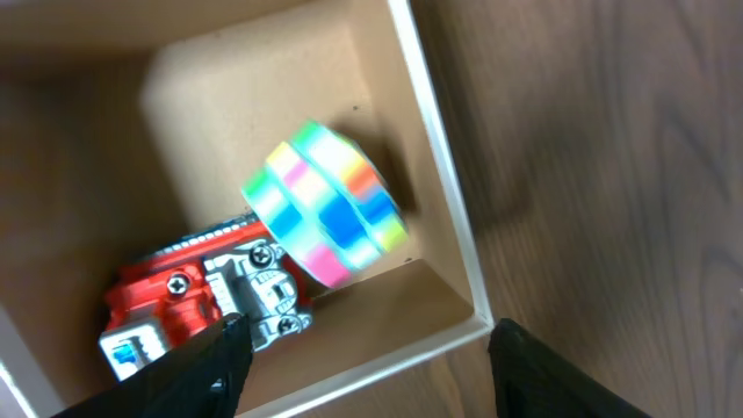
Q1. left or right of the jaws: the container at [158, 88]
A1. Pretty sure it's left.

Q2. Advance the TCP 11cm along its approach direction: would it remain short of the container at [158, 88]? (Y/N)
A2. Y

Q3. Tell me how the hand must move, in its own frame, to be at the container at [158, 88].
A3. It's 12.4cm to the left, 4.3cm up and 15.6cm forward in the gripper's frame.

